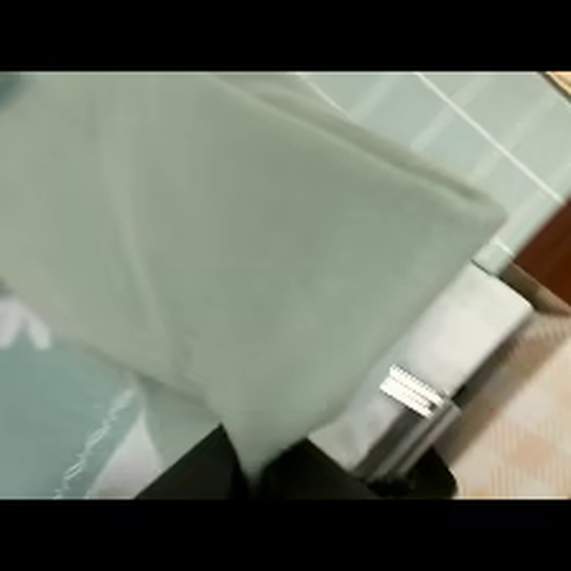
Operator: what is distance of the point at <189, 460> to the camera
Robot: 15 cm
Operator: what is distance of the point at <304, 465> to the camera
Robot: 15 cm
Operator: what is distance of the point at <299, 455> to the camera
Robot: 16 cm
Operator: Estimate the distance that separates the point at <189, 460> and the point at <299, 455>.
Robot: 3 cm
